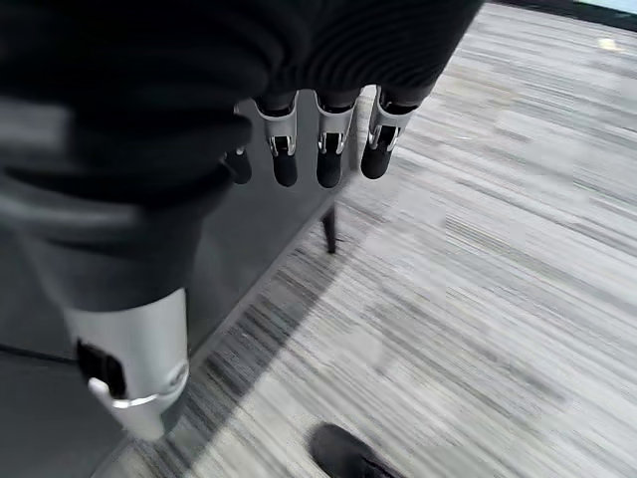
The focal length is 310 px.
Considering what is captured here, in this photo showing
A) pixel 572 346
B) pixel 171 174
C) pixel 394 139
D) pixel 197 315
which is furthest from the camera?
pixel 572 346

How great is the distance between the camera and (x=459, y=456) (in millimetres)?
490

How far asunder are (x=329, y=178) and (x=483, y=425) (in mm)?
521

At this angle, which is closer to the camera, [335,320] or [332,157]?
[332,157]

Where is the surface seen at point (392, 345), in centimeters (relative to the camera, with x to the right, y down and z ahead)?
(16.6, 16.8, 58.4)

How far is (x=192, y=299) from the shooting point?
0.31m

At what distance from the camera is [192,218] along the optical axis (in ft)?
0.21

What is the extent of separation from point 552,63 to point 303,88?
3.915 feet

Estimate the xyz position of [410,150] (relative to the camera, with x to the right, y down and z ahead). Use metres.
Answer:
(0.280, -0.273, 0.823)

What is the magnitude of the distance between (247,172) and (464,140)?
0.82m

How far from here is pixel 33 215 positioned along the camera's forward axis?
48 mm

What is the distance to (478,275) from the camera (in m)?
0.63

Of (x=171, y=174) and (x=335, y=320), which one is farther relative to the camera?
(x=335, y=320)

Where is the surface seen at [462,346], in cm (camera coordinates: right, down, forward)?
(28.5, 16.4, 56.5)

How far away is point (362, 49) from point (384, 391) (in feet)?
1.88

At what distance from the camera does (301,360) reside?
59.9 cm

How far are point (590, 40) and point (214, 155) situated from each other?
4.465 ft

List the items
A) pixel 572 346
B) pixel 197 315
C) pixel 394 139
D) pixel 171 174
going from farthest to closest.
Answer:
1. pixel 572 346
2. pixel 197 315
3. pixel 394 139
4. pixel 171 174

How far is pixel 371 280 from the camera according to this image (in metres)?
0.66

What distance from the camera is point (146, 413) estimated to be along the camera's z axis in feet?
0.29

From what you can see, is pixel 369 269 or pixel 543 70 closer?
pixel 369 269

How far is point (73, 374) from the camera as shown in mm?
236

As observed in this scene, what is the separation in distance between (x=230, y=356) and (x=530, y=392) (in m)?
0.53
